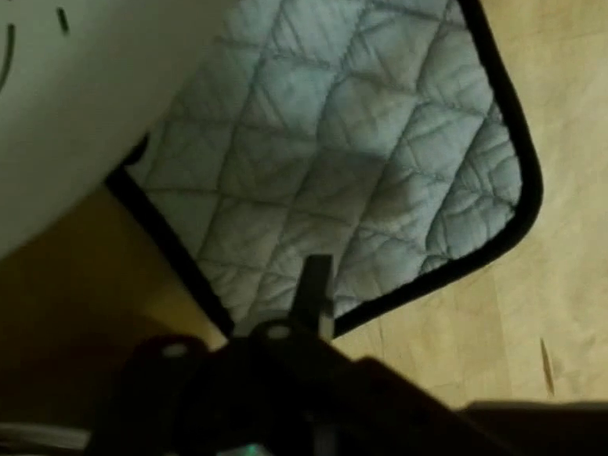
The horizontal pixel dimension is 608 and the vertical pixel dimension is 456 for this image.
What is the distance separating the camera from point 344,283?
273mm

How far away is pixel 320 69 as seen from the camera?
247 mm

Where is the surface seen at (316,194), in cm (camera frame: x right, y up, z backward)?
(0.6, 1.5, -26.2)

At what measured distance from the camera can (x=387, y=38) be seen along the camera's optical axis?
0.792ft

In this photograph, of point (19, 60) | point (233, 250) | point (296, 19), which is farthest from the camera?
point (233, 250)

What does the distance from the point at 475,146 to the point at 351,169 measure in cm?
5.7

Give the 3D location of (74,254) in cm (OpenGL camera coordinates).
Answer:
(-10.3, -1.2, -27.7)

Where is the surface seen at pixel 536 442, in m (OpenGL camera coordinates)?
(0.035, -0.033, -0.085)

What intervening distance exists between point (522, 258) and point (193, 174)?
15.8 cm

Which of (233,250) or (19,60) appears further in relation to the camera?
(233,250)

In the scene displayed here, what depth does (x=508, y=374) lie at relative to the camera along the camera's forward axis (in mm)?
284

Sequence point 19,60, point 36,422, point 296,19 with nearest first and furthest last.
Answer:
point 36,422 < point 19,60 < point 296,19

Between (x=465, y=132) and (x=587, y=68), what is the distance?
0.198ft

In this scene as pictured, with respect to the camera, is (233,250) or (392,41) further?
(233,250)

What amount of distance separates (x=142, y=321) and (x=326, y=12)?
0.541 ft

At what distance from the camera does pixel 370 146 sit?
0.837 feet

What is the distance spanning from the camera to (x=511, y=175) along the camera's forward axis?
255 millimetres

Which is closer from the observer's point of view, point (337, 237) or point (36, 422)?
point (36, 422)

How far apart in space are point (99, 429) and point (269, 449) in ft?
0.12

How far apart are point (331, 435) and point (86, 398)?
0.12 m

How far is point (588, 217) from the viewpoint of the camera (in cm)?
25.9

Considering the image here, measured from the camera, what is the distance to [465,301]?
274mm

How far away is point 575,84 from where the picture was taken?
0.794 feet
